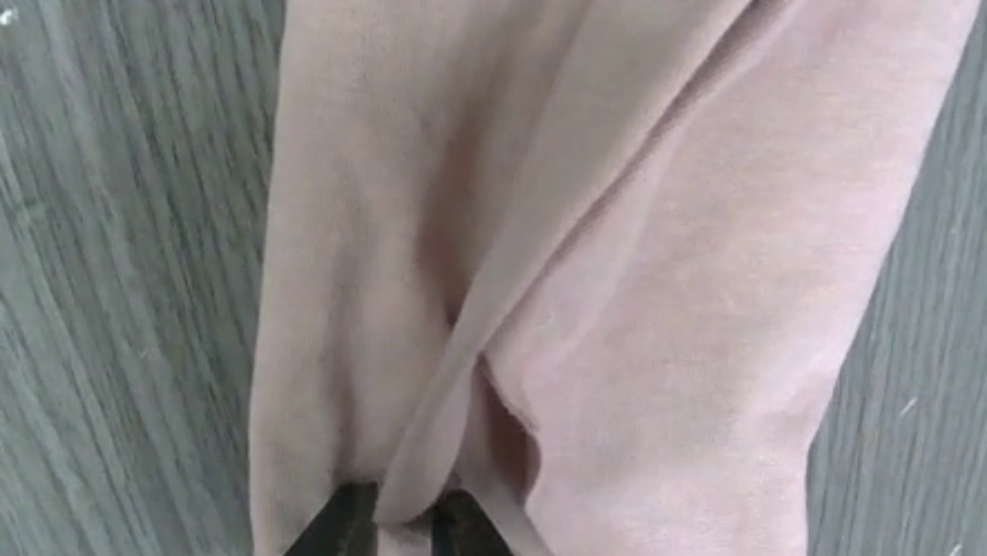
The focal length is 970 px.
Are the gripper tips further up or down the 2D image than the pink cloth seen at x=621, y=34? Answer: The gripper tips are further down in the 2D image.
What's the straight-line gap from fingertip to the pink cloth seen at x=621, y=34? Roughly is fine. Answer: 7 centimetres away.
